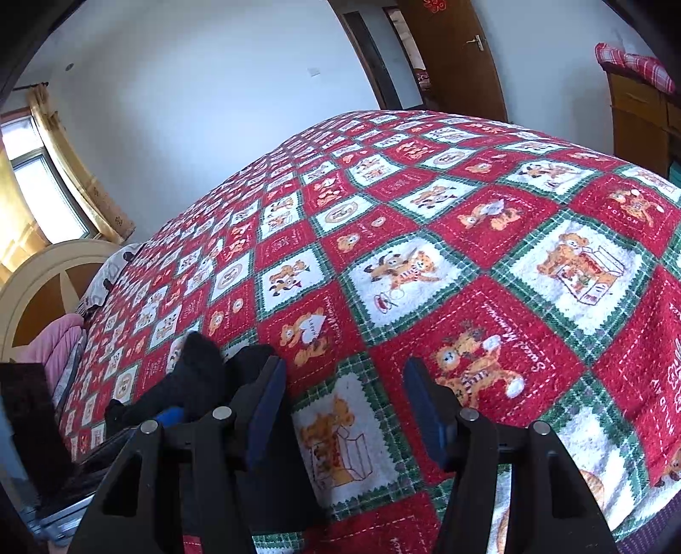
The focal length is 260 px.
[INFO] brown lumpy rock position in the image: No brown lumpy rock in this image.
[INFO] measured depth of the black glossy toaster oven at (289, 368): Not found.
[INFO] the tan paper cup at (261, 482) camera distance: Not in view.
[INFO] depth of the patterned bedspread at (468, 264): 175 millimeters.
